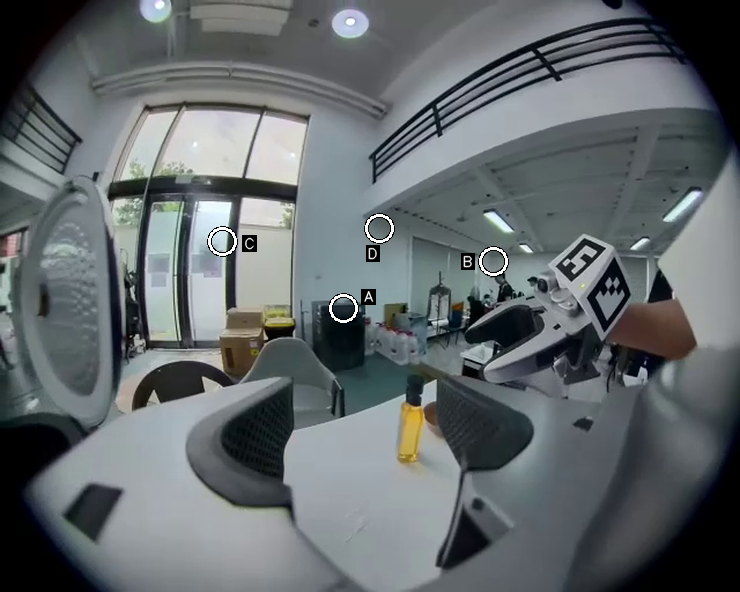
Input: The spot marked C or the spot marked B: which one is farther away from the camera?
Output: spot marked B
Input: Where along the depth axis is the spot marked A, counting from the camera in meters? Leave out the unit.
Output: 2.34
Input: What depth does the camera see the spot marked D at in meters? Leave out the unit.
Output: 3.82
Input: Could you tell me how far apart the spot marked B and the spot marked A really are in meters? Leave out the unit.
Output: 6.47
